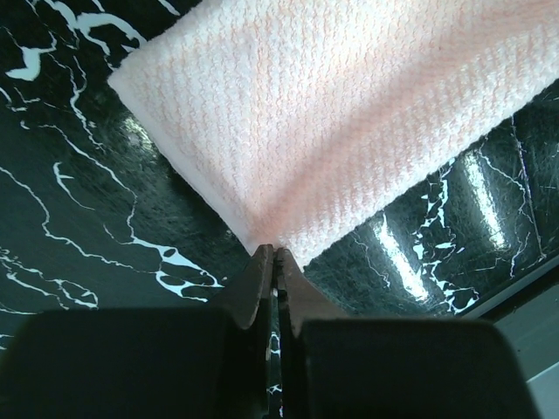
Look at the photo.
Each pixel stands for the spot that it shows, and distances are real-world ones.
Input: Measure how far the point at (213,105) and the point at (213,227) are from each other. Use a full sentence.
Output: The point at (213,227) lies at a distance from the point at (213,105) of about 72 millimetres.
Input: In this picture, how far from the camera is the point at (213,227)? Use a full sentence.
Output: Seen from the camera, the point at (213,227) lies at a depth of 192 millimetres.
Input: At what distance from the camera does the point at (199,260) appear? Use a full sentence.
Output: The camera sees the point at (199,260) at a depth of 199 millimetres.
